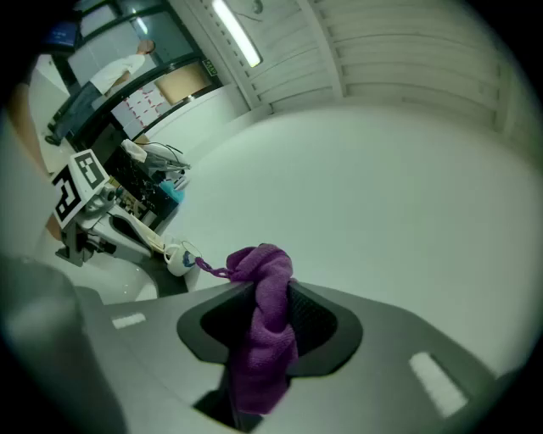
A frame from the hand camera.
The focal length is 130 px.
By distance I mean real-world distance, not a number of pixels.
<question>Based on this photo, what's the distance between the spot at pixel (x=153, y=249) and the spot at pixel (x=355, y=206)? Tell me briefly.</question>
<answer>57.4 centimetres or so.</answer>
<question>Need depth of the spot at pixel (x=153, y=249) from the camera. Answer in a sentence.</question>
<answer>That's 30.9 centimetres.</answer>
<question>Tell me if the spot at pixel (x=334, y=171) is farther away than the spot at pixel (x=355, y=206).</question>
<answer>yes</answer>
